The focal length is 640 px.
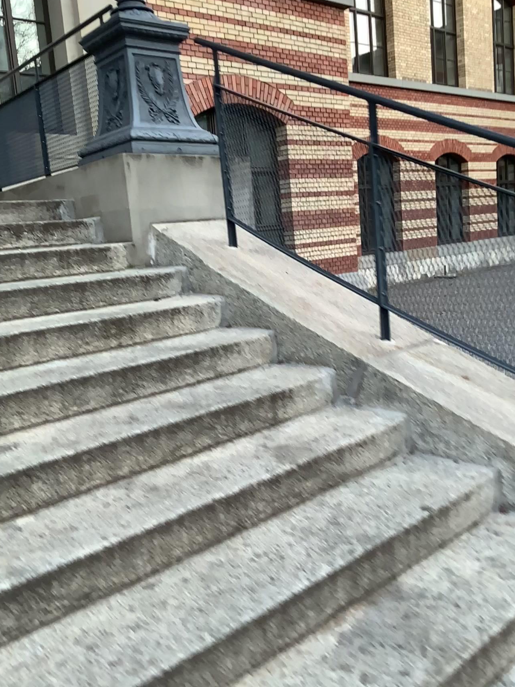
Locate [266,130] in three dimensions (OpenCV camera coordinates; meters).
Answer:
(0.04, -1.03, 3.05)

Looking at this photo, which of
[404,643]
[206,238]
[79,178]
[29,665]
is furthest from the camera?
[79,178]

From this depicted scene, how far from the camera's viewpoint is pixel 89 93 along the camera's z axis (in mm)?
4378

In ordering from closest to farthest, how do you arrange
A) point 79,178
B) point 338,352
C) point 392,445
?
point 392,445
point 338,352
point 79,178

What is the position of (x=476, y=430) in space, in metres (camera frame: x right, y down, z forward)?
(0.76, 0.30, 2.22)

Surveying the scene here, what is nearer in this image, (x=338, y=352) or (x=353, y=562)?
(x=353, y=562)

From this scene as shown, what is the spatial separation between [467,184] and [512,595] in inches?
55.9

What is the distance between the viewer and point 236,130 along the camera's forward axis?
10.4ft

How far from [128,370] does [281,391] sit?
591 mm

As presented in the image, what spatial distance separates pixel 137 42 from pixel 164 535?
2860mm

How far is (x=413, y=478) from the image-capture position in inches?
83.7

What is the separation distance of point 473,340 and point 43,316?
173 cm

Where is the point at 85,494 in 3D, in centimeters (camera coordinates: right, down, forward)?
(-50, 44, 188)

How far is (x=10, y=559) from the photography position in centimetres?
153

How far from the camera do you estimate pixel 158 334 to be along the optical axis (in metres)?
2.73

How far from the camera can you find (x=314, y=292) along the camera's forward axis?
299cm

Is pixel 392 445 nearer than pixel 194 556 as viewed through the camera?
No

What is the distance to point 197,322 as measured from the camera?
2.84 m

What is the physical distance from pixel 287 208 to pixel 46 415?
1.50 m

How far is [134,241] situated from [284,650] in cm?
234

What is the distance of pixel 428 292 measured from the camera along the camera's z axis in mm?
2534

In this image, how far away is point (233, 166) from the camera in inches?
128

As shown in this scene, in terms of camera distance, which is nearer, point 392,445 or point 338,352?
point 392,445
